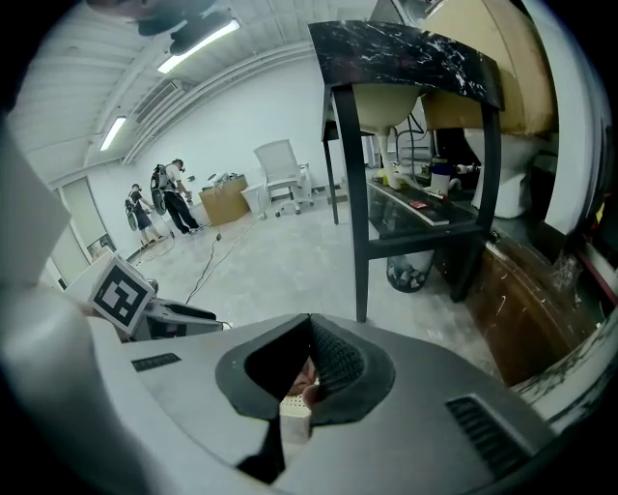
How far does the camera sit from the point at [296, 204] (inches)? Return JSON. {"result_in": 75.3}
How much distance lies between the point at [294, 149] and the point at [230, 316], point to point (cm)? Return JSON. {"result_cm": 276.9}
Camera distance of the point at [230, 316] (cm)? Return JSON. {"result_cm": 67.3}
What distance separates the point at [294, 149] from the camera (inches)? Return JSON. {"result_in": 96.9}
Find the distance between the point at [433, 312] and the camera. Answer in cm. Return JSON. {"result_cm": 46.5}
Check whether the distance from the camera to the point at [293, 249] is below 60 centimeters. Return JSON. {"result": false}
